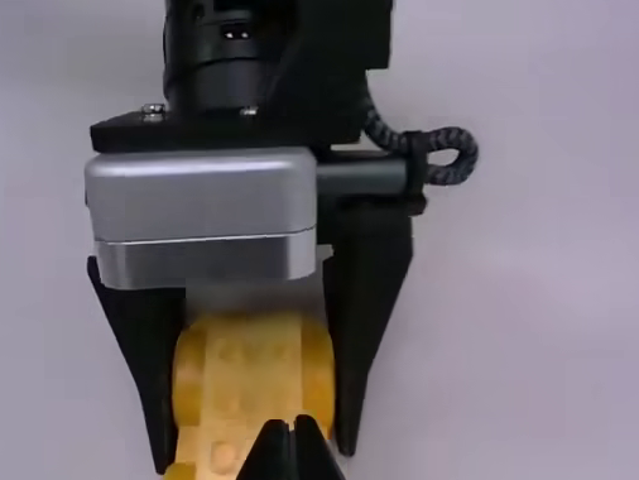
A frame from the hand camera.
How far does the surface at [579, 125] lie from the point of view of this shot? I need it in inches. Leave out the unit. 12.0
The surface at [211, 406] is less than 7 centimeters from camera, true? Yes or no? no
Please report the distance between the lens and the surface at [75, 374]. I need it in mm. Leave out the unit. 190
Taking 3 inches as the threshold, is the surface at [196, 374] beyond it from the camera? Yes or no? yes
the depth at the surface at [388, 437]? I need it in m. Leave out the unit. 0.189
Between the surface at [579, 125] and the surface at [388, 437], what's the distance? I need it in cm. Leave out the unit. 22.4
